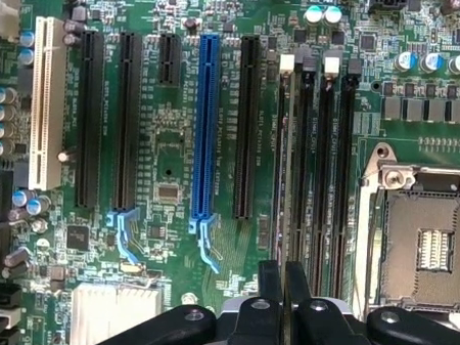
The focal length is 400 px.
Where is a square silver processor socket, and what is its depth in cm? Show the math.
Pixel: (433, 245)
Edge pixels: (432, 310), (441, 166)
Size in the image = √((441 - 432)² + (310 - 166)²) = 144 px
Actual size ≈ 7.2 cm
Distance from the camera = focal length × actual size / size in the image = 400 × 7.2 / 144 = 20.0 cm
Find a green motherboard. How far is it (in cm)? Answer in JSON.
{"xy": [168, 158], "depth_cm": 20.9}
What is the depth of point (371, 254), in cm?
20.0
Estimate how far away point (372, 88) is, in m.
0.201
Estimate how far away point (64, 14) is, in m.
0.210
